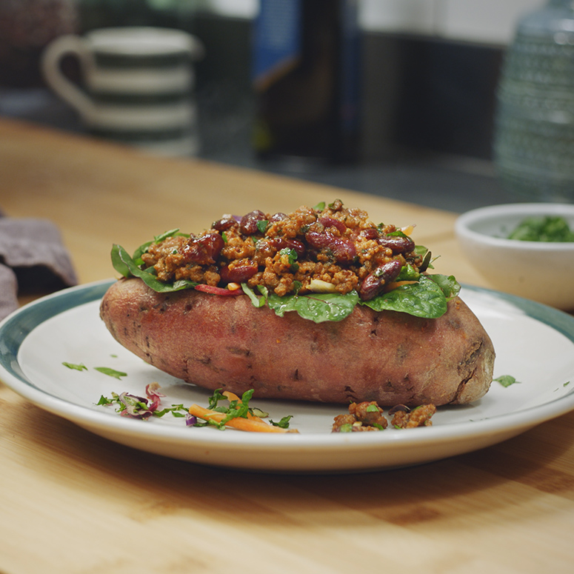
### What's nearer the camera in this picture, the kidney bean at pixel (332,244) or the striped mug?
The kidney bean.

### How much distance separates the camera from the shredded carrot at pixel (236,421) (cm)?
Approximately 43.8 cm.

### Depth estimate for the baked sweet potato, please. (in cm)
Approximately 46.5 cm.

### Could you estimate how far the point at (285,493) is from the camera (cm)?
Approximately 41.1 cm.

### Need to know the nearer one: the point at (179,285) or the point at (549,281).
The point at (179,285).

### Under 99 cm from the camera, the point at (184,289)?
Yes.

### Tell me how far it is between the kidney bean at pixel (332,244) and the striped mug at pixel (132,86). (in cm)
Approximately 64.0 cm.

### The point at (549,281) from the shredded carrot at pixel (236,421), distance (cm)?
Approximately 19.9 cm.

